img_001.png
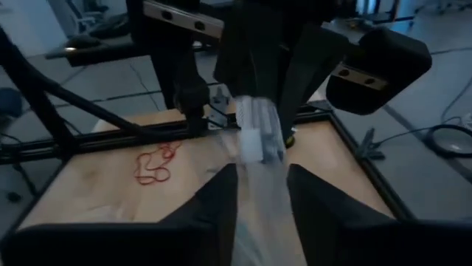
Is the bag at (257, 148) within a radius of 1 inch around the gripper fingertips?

Yes.

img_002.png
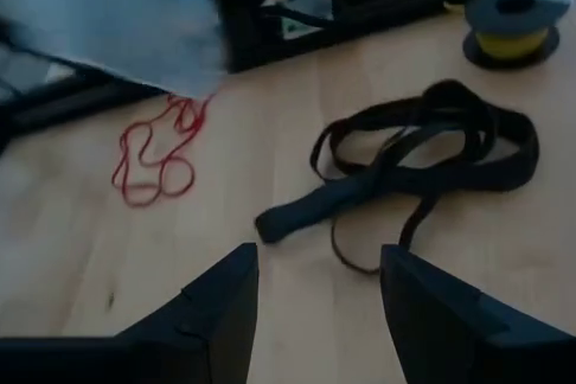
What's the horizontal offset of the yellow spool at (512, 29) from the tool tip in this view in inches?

6.3 inches right.

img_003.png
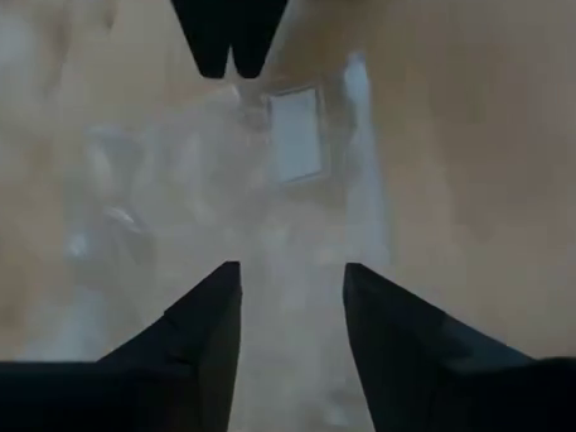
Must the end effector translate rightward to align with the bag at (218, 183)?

No.

